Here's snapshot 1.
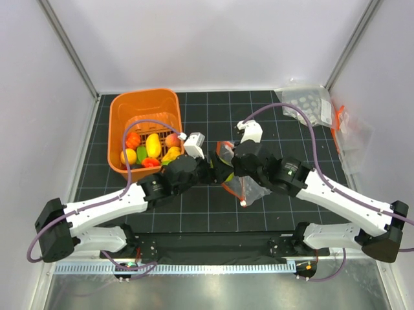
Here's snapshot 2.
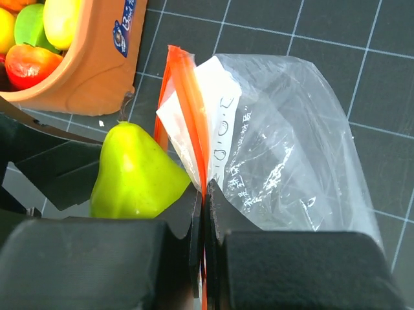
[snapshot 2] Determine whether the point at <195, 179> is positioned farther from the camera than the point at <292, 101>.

No

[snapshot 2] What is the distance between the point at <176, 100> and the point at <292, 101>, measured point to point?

10.3 inches

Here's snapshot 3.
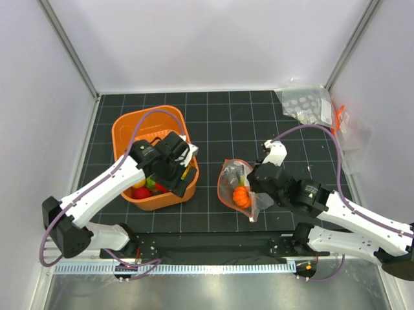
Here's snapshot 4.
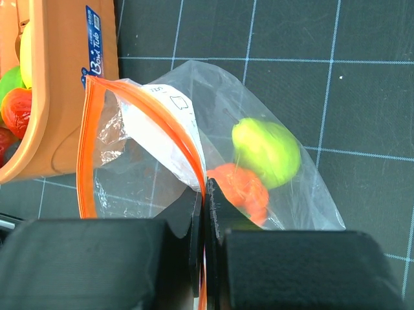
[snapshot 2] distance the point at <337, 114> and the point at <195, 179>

12.0 inches

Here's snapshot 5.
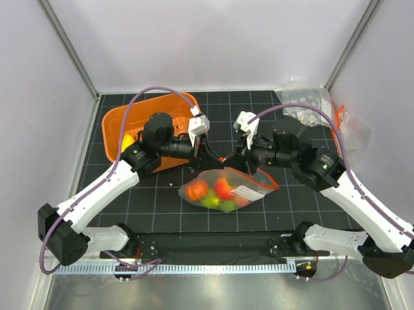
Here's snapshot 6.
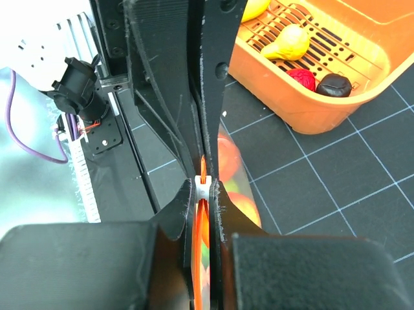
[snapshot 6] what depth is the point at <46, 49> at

15.3 inches

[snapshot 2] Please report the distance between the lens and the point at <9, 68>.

13.0 inches

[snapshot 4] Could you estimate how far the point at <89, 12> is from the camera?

12.7 inches

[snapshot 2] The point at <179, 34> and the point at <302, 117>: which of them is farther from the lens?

The point at <179, 34>

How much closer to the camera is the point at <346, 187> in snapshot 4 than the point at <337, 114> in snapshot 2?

2.3 inches

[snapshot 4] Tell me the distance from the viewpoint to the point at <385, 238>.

10.9 inches

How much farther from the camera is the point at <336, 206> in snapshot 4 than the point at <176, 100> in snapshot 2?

6.4 inches

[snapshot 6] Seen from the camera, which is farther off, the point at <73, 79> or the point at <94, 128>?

The point at <94, 128>

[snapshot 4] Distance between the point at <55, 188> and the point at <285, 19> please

17.1 inches

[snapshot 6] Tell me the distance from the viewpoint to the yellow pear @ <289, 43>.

18.2 inches

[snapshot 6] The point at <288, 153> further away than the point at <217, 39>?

Yes

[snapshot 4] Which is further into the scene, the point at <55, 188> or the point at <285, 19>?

The point at <55, 188>

